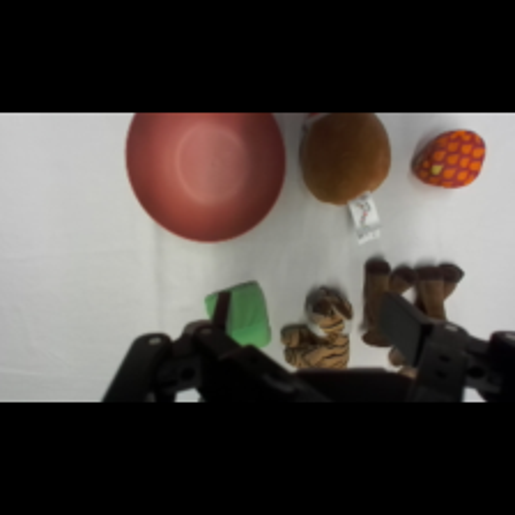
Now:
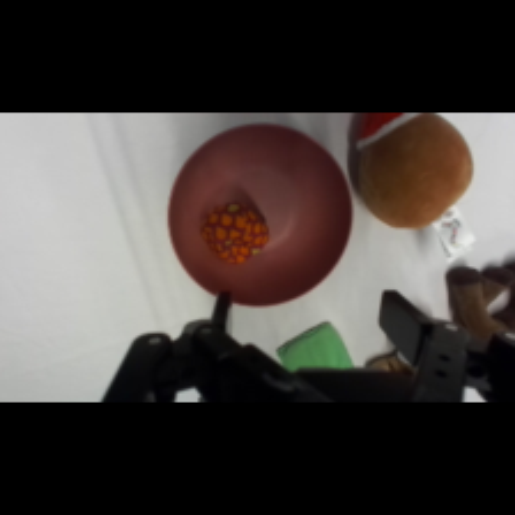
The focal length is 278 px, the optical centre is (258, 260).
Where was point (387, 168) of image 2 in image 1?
[319, 143]
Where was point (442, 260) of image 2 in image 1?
[365, 250]
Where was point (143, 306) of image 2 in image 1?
[94, 224]
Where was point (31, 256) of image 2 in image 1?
[1, 149]
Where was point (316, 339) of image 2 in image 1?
[241, 293]
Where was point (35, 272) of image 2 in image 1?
[2, 166]
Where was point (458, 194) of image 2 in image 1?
[372, 180]
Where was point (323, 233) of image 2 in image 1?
[262, 193]
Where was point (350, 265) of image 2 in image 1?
[285, 234]
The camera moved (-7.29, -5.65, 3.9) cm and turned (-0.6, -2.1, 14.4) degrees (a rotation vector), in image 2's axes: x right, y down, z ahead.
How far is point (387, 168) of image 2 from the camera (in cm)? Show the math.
In image 1: (319, 143)
Lens distortion: small
With the camera's turn undone = (319, 143) rotated by (0.6, 2.1, -14.4) degrees = (298, 126)
Parallax in x = 298 - 387 = -89 px
Pixels from centre = 298 - 258 = 40 px
Depth = (focal length * move right - pixels from centre * move ahead) / parallax = (278 * (-7.29) - 40 * 3.9) / (-89) = (-2026.62 - 156) / (-89) = -2182.62 / (-89) = 24.5 cm
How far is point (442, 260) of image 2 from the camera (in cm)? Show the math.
In image 1: (365, 250)
Lens distortion: small
With the camera's turn undone = (365, 250) rotated by (0.6, 2.1, -14.4) degrees = (371, 219)
Parallax in x = 371 - 442 = -71 px
Pixels from centre = 371 - 258 = 113 px
Depth = (focal length * move right - pixels from centre * move ahead) / parallax = (278 * (-7.29) - 113 * 3.9) / (-71) = (-2026.62 - 440.7) / (-71) = -2467.32 / (-71) = 34.8 cm
